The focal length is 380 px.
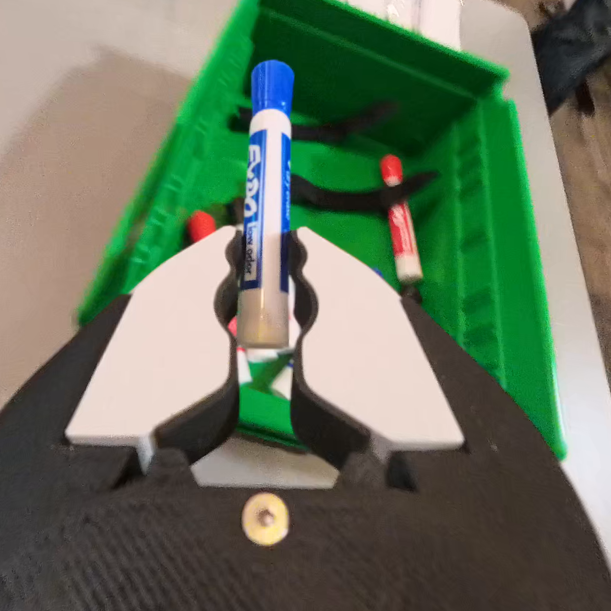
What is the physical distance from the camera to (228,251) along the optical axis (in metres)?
0.11

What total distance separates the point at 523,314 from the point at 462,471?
0.18m

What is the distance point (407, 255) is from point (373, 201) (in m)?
0.06

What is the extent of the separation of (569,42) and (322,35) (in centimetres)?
141.7

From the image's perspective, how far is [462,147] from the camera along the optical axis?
0.32 meters

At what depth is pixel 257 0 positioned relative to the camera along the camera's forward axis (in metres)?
0.26

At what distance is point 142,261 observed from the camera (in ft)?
0.58

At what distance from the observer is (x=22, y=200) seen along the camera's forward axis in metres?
0.23

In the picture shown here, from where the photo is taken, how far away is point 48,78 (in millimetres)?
270

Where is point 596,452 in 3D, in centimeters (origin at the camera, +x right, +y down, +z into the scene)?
(21.2, 10.2, 32.6)

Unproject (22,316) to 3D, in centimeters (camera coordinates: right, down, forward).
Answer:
(-17.0, 0.5, 21.6)

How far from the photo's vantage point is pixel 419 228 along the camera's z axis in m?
0.34

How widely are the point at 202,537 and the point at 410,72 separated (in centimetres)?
34.5

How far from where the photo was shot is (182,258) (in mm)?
105

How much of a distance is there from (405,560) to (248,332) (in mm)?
83

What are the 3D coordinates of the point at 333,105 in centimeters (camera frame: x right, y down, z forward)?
(2.4, -18.7, 33.3)

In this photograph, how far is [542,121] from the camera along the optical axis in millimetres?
477
